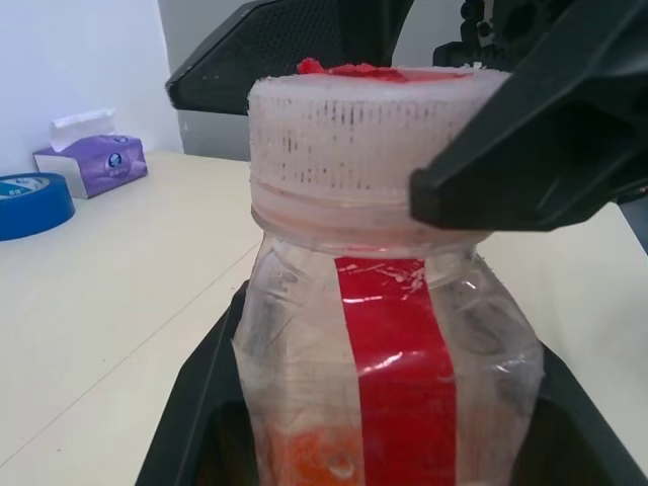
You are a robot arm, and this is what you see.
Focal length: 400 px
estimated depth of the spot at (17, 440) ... 22.8 centimetres
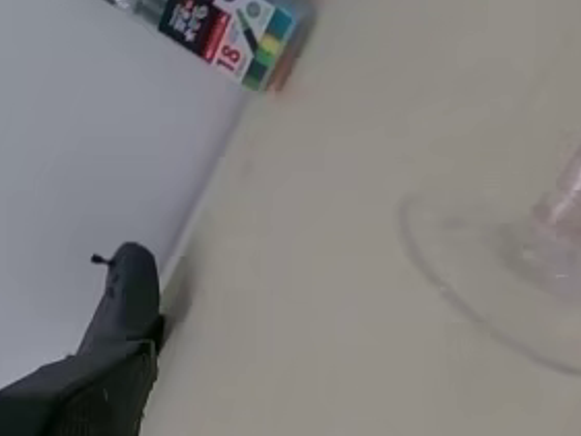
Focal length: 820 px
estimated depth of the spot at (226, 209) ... 63.9 centimetres
